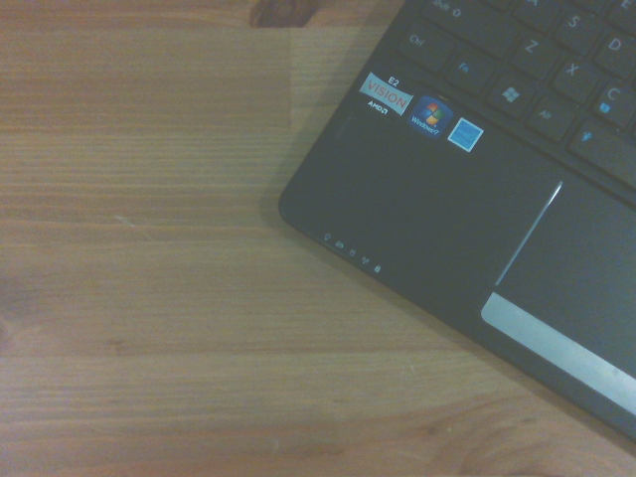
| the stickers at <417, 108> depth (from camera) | 237mm |
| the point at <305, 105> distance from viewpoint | 253mm |
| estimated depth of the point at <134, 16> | 260mm |
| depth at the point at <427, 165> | 235mm |
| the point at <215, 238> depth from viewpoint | 244mm |
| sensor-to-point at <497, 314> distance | 228mm |
